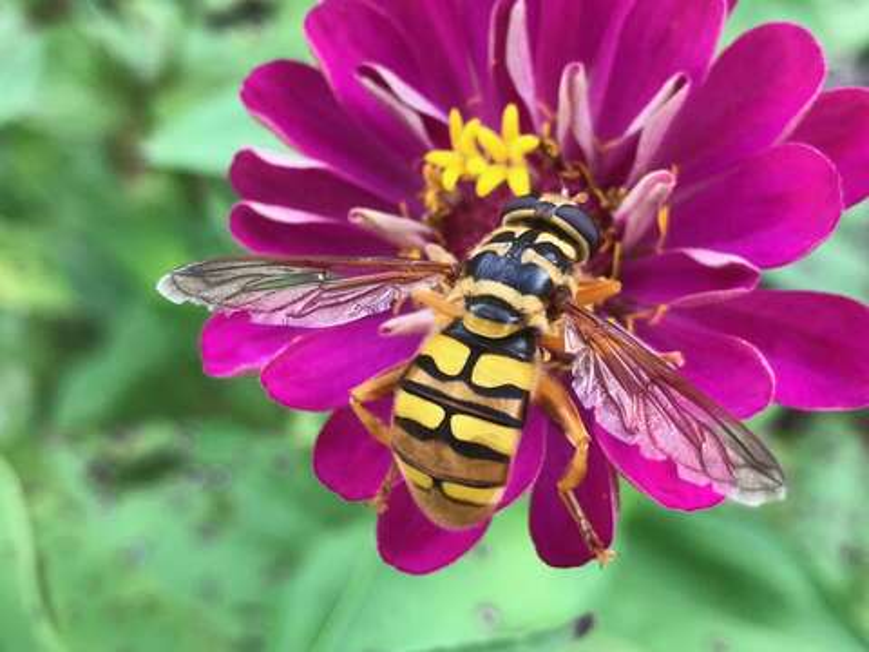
(1) Out of pixel <370, 109> and pixel <444, 500>, which one is the farther away?
Options: pixel <370, 109> | pixel <444, 500>
Solution: pixel <370, 109>
(2) What's the distance between pixel <370, 109> and the yellowjacket hover fly @ <500, 364>?
Options: 18 millimeters | 11 millimeters | 28 millimeters | 7 millimeters
Solution: 28 millimeters
(3) What distance is there between pixel <739, 288> and pixel <361, 350>?
Options: 28 millimeters | 4 millimeters | 14 millimeters | 7 millimeters
Solution: 28 millimeters
(4) How far is the yellowjacket hover fly @ <500, 364> from where the picture was taken?
Options: 121 millimeters | 201 millimeters
Solution: 121 millimeters
